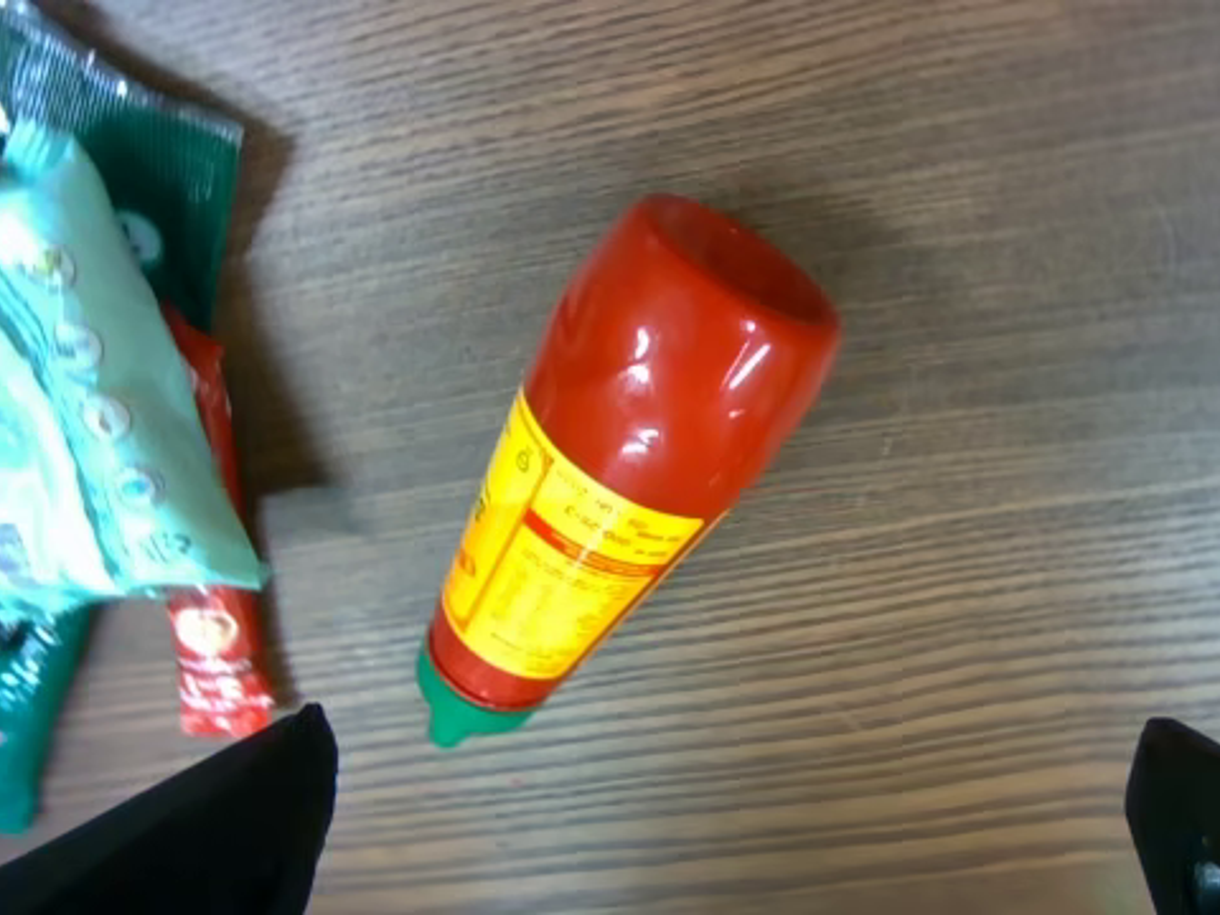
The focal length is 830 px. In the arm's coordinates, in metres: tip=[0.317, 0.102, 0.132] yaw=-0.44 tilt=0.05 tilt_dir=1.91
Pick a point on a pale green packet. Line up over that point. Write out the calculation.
Pale green packet: at (69, 466)
Where the gripper would land: (747, 459)
Gap right in the image ≈ -0.173 m
Gap up in the image ≈ -0.014 m
Image right, in the arm's axes = (cos(yaw), sin(yaw)) = (cos(-0.44), sin(-0.44)) = (0.905, -0.426)
Image up, in the arm's axes = (-sin(yaw), cos(yaw)) = (0.426, 0.905)
Move = gap right × image right + gap up × image up = -0.173 × (0.905, -0.426) + (-0.014) × (0.426, 0.905) = (-0.163, 0.061) m
Goal = tip + move = (0.317, 0.102) + (-0.163, 0.061) = (0.154, 0.163) m
Distance to move = √((-0.163)² + 0.061²) = 0.174 m
Lined up already (within 0.02 m)? 0.174 ≥ 0.02, so no
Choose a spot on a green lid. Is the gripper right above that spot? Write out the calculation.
Green lid: at (461, 720)
Where the gripper would land: (747, 459)
Gap right in the image ≈ -0.082 m
Gap up in the image ≈ -0.092 m
Image right, in the arm's axes = (cos(yaw), sin(yaw)) = (cos(-0.44), sin(-0.44)) = (0.905, -0.426)
Image up, in the arm's axes = (-sin(yaw), cos(yaw)) = (0.426, 0.905)
Move = gap right × image right + gap up × image up = -0.082 × (0.905, -0.426) + (-0.092) × (0.426, 0.905) = (-0.113, -0.048) m
Goal = tip + move = (0.317, 0.102) + (-0.113, -0.048) = (0.204, 0.054) m
Distance to move = √((-0.113)² + (-0.048)²) = 0.123 m
Lined up (within 0.02 m)? 0.123 ≥ 0.02, so no
